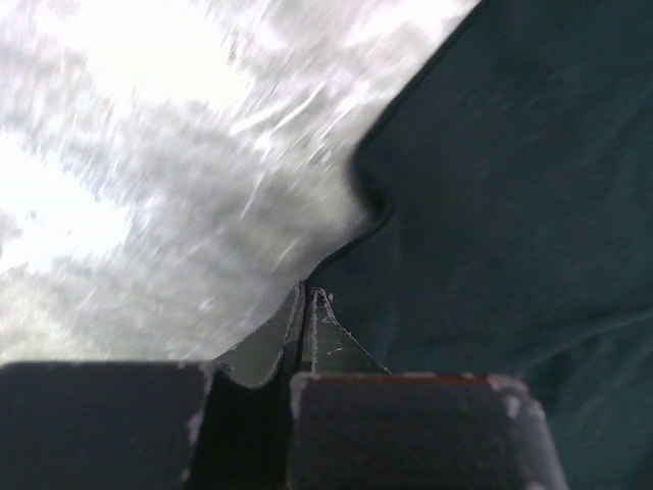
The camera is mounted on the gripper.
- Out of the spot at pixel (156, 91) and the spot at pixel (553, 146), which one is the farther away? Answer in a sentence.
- Of the pair the spot at pixel (156, 91) and the spot at pixel (553, 146), the one farther out is the spot at pixel (553, 146).
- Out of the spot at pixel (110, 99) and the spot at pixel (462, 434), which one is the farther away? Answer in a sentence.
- Of the pair the spot at pixel (110, 99) and the spot at pixel (462, 434), the one farther out is the spot at pixel (110, 99).
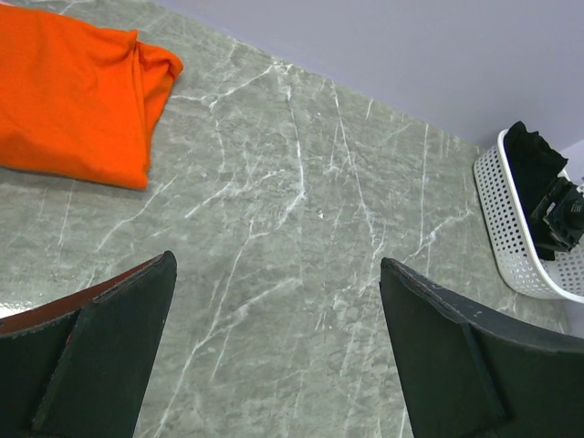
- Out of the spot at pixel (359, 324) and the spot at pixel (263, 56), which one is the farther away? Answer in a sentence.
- Of the pair the spot at pixel (359, 324) and the spot at pixel (263, 56), the one farther out is the spot at pixel (263, 56).
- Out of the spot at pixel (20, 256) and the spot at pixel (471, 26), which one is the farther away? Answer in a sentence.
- Of the pair the spot at pixel (20, 256) and the spot at pixel (471, 26), the one farther out is the spot at pixel (471, 26).
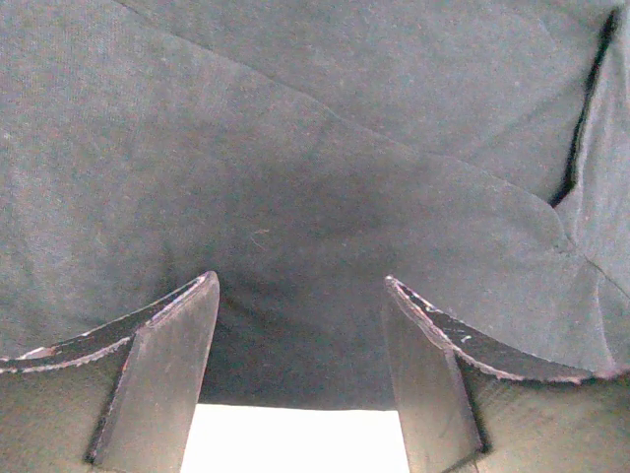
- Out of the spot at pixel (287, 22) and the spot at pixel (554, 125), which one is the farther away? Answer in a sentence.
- Of the pair the spot at pixel (287, 22) and the spot at pixel (554, 125), the one farther out is the spot at pixel (554, 125).
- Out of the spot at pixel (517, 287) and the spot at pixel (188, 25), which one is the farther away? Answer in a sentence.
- Of the pair the spot at pixel (517, 287) and the spot at pixel (188, 25), the one farther out is the spot at pixel (517, 287).
